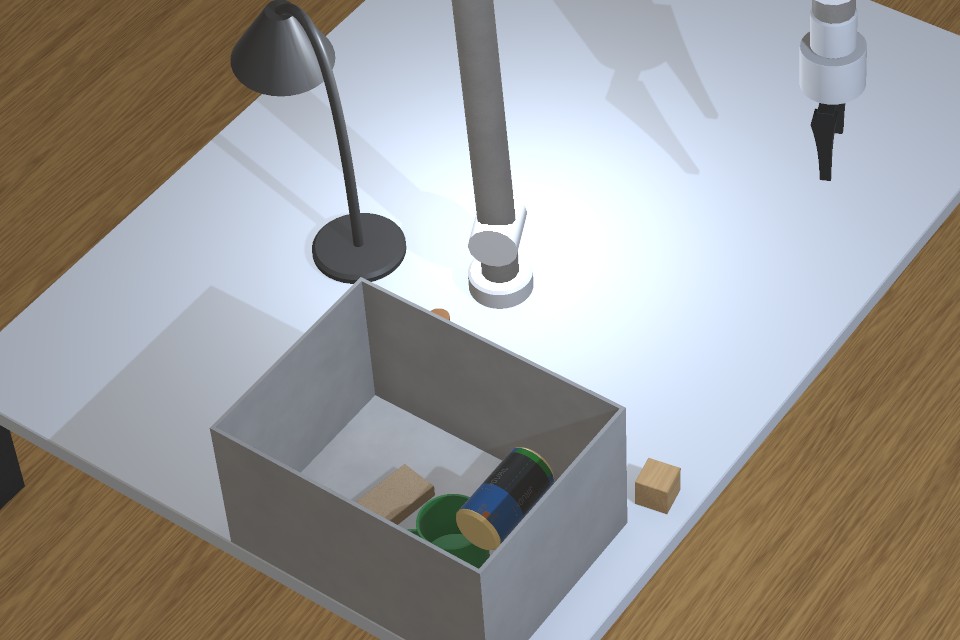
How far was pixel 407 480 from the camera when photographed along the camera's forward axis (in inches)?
132.52

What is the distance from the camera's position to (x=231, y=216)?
12.281 feet

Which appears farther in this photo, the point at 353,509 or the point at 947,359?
the point at 947,359

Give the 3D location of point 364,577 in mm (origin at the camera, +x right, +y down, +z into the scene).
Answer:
(-139, 310, 3186)

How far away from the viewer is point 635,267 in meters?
3.636

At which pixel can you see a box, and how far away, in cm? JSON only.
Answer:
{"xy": [398, 495], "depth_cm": 335.0}

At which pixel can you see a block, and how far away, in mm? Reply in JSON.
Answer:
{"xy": [657, 485], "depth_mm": 3313}

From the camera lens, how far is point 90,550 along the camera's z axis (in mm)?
4380

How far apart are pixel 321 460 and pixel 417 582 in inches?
14.14

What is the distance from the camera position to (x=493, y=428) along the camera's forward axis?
3.370 m

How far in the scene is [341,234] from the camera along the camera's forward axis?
368.2 cm

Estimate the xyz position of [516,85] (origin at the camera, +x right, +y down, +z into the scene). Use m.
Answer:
(0.054, -0.345, 3.902)

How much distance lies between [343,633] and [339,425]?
873mm

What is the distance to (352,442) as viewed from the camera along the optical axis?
3441 mm

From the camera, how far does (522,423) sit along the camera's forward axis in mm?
3322

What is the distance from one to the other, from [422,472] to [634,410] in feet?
0.958

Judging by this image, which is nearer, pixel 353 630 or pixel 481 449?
pixel 481 449

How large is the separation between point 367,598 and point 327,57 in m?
0.721

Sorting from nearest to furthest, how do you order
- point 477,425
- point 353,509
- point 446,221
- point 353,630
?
1. point 353,509
2. point 477,425
3. point 446,221
4. point 353,630
